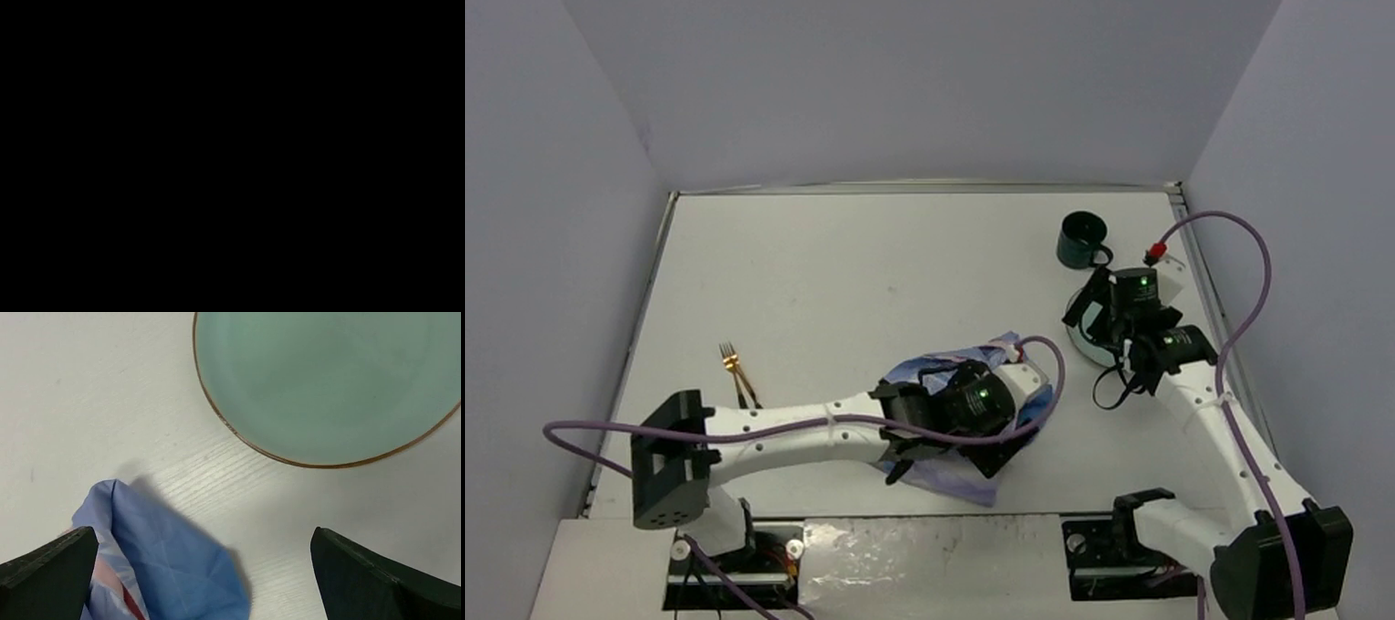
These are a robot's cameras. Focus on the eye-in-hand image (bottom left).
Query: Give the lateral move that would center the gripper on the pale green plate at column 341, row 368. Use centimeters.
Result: Right 10.1 cm
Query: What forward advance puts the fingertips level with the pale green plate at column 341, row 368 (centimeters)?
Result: 15.3 cm
